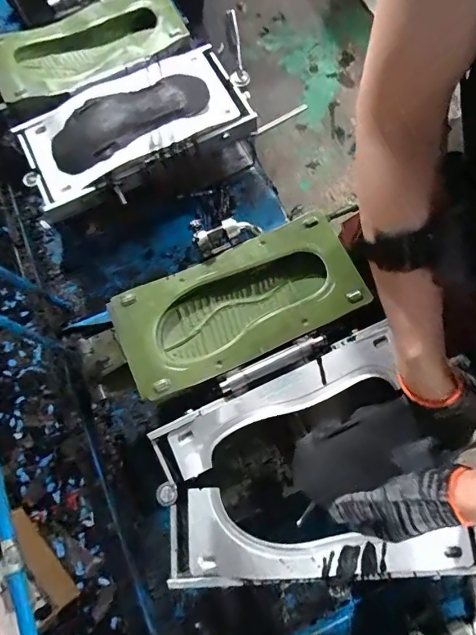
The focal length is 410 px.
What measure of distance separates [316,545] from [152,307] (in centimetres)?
38.7

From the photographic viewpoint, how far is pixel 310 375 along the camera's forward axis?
1.896ft

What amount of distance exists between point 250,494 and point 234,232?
427mm

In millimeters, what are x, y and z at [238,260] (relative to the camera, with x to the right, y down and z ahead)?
(1, -90, 640)

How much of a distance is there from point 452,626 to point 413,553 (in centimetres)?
8.7

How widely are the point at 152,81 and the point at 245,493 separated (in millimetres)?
732

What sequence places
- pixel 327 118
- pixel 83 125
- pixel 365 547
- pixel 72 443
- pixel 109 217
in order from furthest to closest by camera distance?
pixel 327 118 → pixel 72 443 → pixel 109 217 → pixel 83 125 → pixel 365 547

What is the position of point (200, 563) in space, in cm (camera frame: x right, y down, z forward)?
(-4.9, 31.8, 54.8)

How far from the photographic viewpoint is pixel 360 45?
191.9 centimetres

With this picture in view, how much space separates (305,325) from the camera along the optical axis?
60.9 cm

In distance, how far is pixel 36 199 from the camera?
0.894 metres

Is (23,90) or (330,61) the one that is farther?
(330,61)

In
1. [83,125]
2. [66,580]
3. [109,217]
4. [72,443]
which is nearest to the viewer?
[83,125]

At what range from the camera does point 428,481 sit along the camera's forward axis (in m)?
0.433

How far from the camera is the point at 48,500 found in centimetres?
142.3

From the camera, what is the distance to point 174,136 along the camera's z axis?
2.282ft

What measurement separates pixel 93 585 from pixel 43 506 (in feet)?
0.977

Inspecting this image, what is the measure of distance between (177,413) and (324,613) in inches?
15.28

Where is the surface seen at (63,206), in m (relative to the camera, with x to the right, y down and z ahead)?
(-0.294, -0.189, 0.695)

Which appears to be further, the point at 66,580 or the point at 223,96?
the point at 66,580

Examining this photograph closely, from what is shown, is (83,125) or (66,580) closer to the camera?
(83,125)

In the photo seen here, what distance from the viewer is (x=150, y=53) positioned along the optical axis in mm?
761

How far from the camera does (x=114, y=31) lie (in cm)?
81.7
